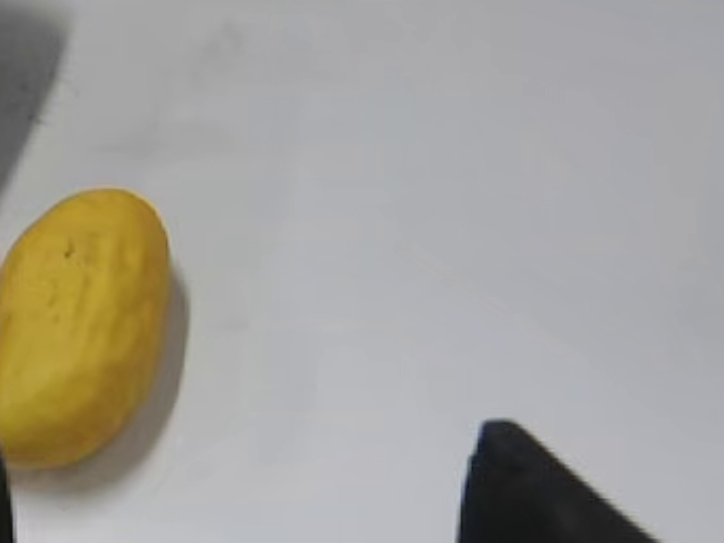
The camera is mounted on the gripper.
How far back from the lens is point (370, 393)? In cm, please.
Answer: Maybe 40.7 centimetres.
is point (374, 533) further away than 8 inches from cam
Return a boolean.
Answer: True
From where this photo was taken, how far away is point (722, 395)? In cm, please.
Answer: Point (722, 395) sits about 42.5 centimetres away.
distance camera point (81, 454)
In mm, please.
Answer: That's 348 millimetres.
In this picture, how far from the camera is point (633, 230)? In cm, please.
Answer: Roughly 47.6 centimetres from the viewpoint.
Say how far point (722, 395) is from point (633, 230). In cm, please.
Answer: Estimated: 8.6 centimetres.
